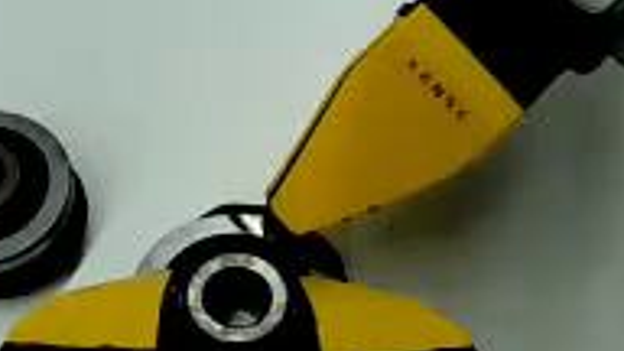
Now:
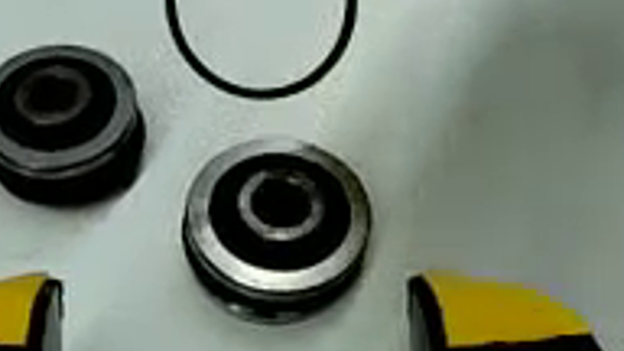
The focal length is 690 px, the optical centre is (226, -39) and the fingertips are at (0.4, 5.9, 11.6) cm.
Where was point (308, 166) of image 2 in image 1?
[268, 249]
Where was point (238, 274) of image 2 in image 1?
out of view
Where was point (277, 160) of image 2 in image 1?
[233, 243]
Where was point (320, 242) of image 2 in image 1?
[281, 341]
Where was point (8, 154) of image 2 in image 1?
out of view
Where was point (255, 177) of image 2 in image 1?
[207, 265]
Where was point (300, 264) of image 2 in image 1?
out of view
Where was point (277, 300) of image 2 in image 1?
out of view
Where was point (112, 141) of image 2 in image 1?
[47, 227]
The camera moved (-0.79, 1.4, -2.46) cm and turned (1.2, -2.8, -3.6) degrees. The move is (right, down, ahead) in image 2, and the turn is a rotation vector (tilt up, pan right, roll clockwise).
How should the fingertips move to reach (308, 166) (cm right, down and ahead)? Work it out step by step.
In image 1: (268, 249)
Lens distortion: too large to triangulate
Depth ≈ 15.4 cm
Right of the camera = (x − centre x) × depth / focal length = (308 − 226) × 15.4 / 690 = 1.8 cm
Down from the camera = (y − centre y) × depth / focal length = (166 − (-39)) × 15.4 / 690 = 4.6 cm
From the fingertips = (right, down, depth) − fingertips = (1.8, 4.6, 15.4) − (0.4, 5.9, 11.6) = (1.4, -1.3, 3.8) cm
Is that point where the fingertips would close? no
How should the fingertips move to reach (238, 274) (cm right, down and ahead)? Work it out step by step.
In image 1: out of view, so can't triangulate
Depth ≈ 13.3 cm
Right of the camera ≈ 0.3 cm
Down from the camera ≈ 6.5 cm
From the fingertips = (right, down, depth) − fingertips = (0.3, 6.5, 13.3) − (0.4, 5.9, 11.6) = (-0.1, 0.6, 1.7) cm
Is that point where the fingertips would close? no
